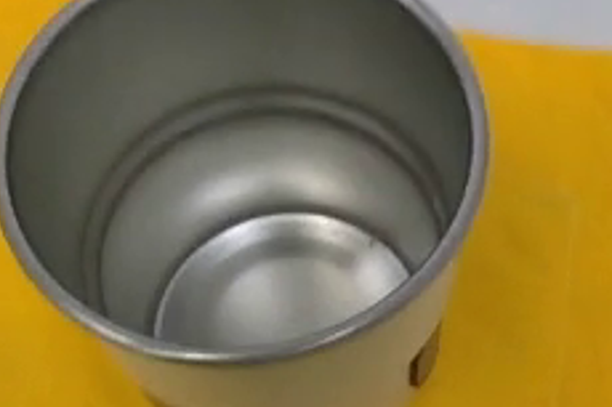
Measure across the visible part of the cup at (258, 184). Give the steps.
Real size ≈ 7.7 cm
Opposite edges: (101, 339), (432, 14)
Size in the image = sqrt((432 - 101)^2 + (339 - 14)^2) = 464 px
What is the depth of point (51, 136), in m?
0.17
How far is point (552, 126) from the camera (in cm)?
26.5
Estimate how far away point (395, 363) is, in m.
0.18
